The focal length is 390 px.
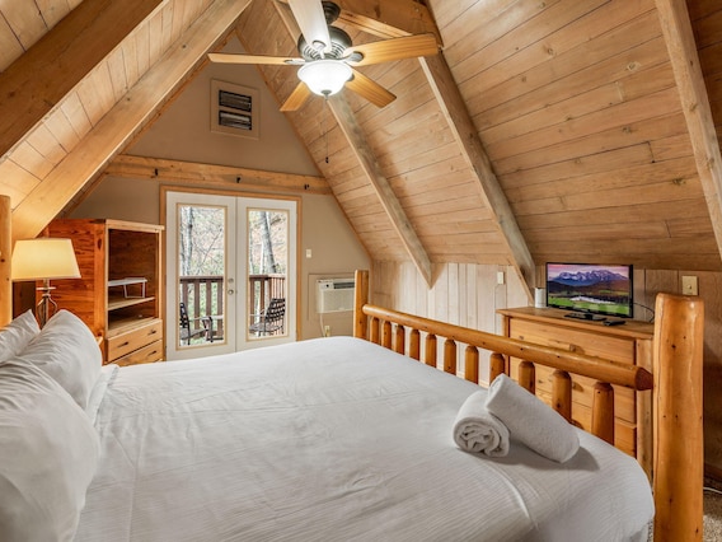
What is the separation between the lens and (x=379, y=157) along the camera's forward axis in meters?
3.88

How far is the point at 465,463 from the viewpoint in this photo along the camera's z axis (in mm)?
1064

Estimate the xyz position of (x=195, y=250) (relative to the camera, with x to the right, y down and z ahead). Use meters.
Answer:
(-1.75, -0.22, 4.04)

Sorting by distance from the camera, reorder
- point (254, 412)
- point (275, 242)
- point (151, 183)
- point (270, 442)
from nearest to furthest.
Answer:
point (270, 442) → point (254, 412) → point (151, 183) → point (275, 242)

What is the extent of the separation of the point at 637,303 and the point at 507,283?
3.39 ft

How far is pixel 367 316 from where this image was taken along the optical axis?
2.74 m

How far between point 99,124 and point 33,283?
59.4 inches

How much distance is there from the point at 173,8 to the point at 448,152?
2.12 metres

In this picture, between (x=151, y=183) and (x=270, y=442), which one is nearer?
(x=270, y=442)

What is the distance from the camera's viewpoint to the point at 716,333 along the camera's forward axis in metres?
2.39

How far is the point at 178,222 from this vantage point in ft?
12.8

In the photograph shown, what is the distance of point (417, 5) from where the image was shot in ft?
8.24

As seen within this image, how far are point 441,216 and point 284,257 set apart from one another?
190 cm

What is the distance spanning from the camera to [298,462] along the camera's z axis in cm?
106

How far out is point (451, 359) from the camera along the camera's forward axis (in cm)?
204

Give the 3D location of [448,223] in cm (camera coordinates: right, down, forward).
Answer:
(84, -46, 382)

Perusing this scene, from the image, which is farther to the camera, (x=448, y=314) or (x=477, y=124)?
(x=448, y=314)

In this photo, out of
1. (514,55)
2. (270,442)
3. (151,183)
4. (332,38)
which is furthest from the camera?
(151,183)

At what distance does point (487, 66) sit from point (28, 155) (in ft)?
9.11

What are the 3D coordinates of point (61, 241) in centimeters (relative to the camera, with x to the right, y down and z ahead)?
(-172, -17, 217)

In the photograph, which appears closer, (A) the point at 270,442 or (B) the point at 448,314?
(A) the point at 270,442

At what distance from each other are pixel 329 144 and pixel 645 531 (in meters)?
3.94

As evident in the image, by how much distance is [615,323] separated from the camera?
2484mm
